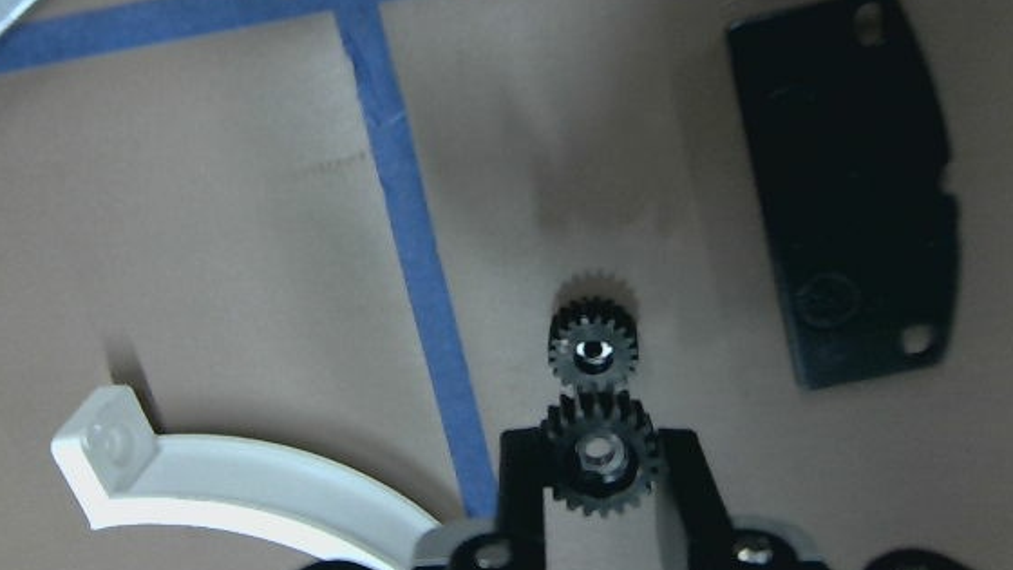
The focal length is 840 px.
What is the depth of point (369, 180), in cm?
19.6
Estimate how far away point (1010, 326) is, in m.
0.200
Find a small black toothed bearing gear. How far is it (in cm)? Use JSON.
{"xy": [603, 438], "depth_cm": 15.4}
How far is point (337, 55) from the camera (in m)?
0.187
